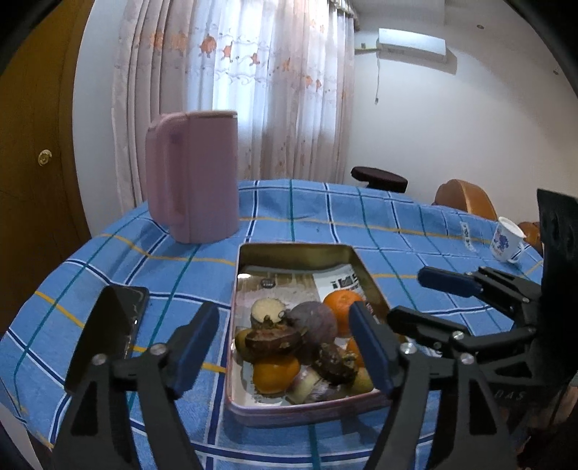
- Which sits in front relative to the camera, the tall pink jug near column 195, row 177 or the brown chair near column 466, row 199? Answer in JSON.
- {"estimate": "tall pink jug"}
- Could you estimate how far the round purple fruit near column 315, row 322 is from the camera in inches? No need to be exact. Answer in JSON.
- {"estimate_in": 7}
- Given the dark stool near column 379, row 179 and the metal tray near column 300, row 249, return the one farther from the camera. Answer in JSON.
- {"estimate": "dark stool"}
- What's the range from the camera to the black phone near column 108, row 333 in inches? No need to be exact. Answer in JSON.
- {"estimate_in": 7}
